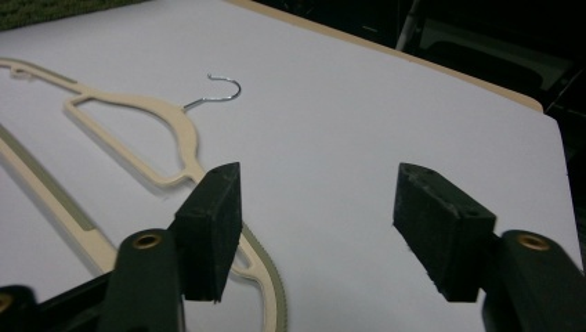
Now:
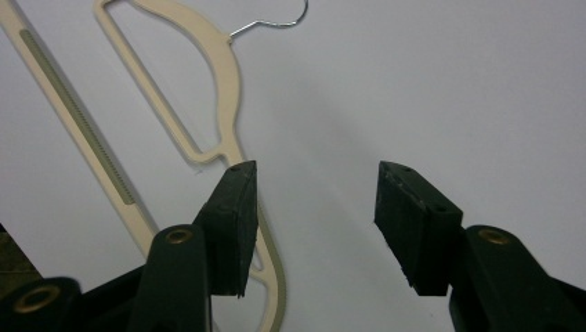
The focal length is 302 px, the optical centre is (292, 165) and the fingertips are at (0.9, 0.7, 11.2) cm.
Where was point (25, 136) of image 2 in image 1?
out of view
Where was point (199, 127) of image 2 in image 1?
[162, 165]
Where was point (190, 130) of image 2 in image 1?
[153, 167]
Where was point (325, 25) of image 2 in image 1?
[257, 97]
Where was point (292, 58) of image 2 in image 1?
[236, 115]
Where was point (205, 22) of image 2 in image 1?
[160, 103]
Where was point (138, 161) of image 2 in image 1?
[100, 195]
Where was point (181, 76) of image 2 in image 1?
[143, 135]
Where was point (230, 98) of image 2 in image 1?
[189, 141]
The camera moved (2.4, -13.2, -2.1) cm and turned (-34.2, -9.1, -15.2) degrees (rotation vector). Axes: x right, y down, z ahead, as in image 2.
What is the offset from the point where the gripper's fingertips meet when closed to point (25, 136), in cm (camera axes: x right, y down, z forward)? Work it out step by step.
In image 1: out of view, so can't triangulate
Depth by eye ~ 21.0 cm
Right of the camera ~ -18.8 cm
Down from the camera ~ -2.1 cm
Offset = (right, down, depth) - fingertips = (-18.8, -2.1, 21.0) - (0.9, 0.7, 11.2) = (-19.7, -2.8, 9.8) cm
Between the fingers? no
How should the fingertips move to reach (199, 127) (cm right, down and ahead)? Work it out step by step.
In image 1: (162, 165)
Lens distortion: small
Without the rotation = (162, 165) rotated by (34.2, 9.1, 15.2) degrees = (225, -70)
Disparity in y = -70 - 127 = -197 px
Pixels from centre = -70 - 165 = -235 px
Depth = (focal length * move down - pixels from centre * move ahead) / disparity = (302 * (-13.2) - (-235) * (-2.1)) / (-197) = (-3986.4 - 493.5) / (-197) = -4479.9 / (-197) = 22.7 cm
Right of the camera = (x - centre x) * depth / focal length = (199 - 292) * 22.7 / 302 = -7.0 cm
Down from the camera = (y - centre y) * depth / focal length = (127 - 165) * 22.7 / 302 = -2.9 cm
Offset = (right, down, depth) - fingertips = (-7.0, -2.9, 22.7) - (0.9, 0.7, 11.2) = (-7.9, -3.6, 11.5) cm
Between the fingers? no
